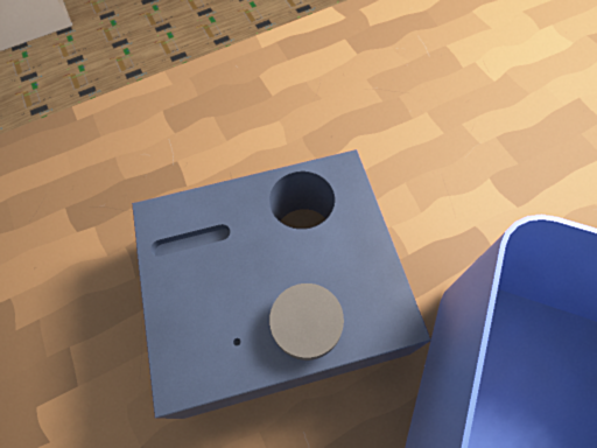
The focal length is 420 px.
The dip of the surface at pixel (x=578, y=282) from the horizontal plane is 90°.
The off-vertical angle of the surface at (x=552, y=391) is 90°.
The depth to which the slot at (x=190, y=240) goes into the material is 0.7 cm.
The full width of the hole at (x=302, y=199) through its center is 4.0 cm.
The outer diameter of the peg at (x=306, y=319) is 3.8 cm.
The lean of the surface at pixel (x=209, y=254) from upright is 90°.
